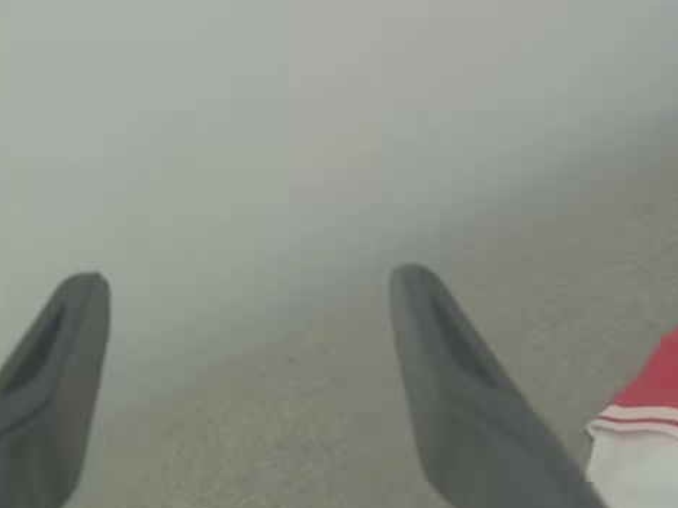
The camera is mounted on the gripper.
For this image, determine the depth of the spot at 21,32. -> Approximately 38.8 cm.
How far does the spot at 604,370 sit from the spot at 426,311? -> It's about 26.9 cm.
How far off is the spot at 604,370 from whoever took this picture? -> 33.6 cm or so.
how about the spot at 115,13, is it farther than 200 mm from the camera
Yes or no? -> Yes
